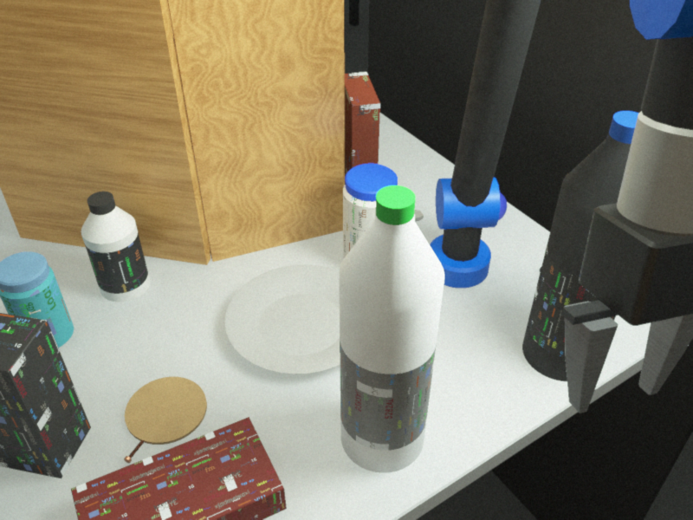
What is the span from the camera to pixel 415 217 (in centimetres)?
100.2

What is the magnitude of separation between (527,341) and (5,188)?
0.698 m

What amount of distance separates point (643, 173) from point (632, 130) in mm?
280

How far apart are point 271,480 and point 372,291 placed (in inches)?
9.02

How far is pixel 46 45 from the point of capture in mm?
760

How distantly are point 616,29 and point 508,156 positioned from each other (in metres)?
0.324

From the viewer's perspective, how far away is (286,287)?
89.1 cm

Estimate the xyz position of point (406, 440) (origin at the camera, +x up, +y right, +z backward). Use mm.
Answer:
(-175, 58, -670)

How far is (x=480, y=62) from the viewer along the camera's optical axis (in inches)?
26.42

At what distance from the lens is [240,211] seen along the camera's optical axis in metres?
0.905

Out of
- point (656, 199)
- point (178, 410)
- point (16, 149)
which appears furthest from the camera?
point (16, 149)

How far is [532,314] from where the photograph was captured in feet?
2.549

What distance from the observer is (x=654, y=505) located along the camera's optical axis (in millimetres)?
1654

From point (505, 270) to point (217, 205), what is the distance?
389 millimetres

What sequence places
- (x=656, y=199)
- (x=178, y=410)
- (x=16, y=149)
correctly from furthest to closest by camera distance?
(x=16, y=149)
(x=178, y=410)
(x=656, y=199)

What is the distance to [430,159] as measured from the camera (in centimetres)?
113.3

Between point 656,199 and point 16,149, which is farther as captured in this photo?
point 16,149

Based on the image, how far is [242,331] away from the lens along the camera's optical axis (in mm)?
827

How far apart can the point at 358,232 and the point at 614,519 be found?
0.911 meters

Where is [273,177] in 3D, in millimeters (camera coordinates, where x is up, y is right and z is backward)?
(106, -94, -890)

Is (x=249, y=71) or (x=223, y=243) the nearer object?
(x=249, y=71)

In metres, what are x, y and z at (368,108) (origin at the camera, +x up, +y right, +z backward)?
(0.197, 0.029, -0.904)

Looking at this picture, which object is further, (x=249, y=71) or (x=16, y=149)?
(x=16, y=149)
